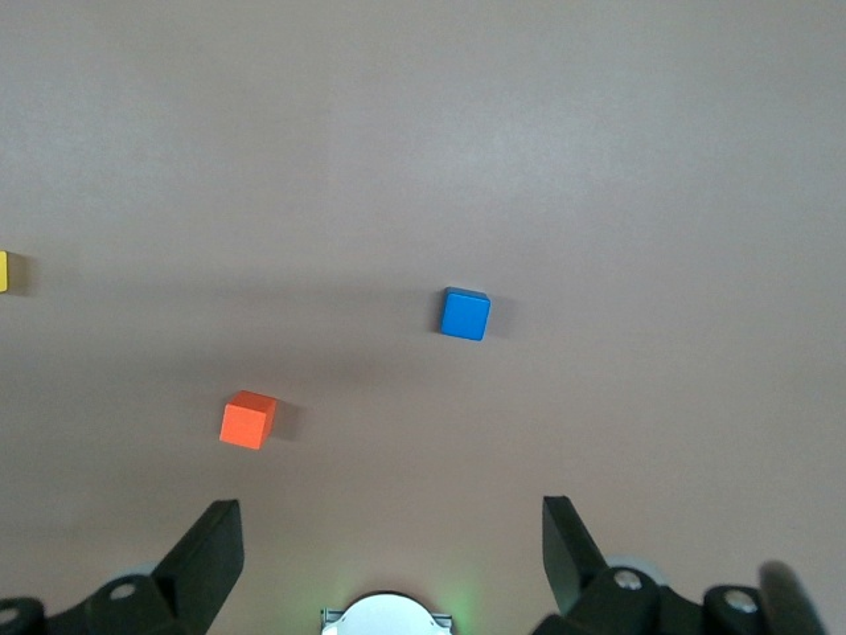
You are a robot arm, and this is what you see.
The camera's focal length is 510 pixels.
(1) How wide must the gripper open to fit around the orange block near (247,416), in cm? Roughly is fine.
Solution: Looks like 6 cm.
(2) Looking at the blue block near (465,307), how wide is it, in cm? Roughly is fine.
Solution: I'd estimate 5 cm.
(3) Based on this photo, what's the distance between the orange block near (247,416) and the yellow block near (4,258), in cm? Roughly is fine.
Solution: Around 36 cm.
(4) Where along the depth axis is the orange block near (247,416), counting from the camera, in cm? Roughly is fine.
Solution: Estimated at 61 cm.
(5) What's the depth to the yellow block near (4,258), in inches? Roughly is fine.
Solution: 24 in.
